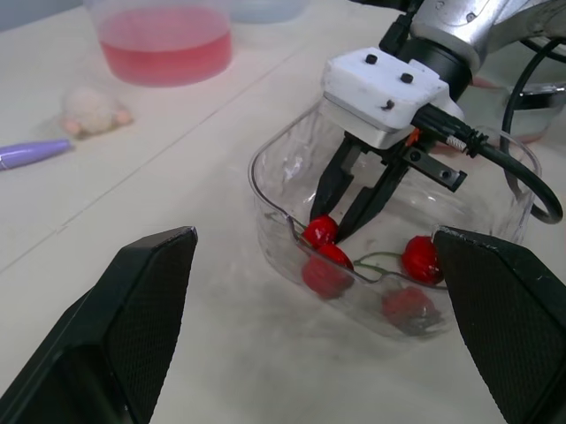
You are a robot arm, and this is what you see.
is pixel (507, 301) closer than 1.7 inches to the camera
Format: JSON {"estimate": false}
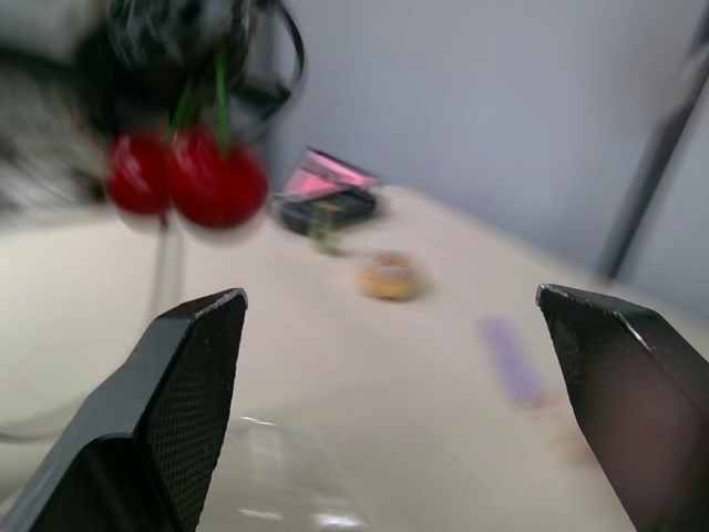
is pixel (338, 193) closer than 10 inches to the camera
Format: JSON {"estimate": false}
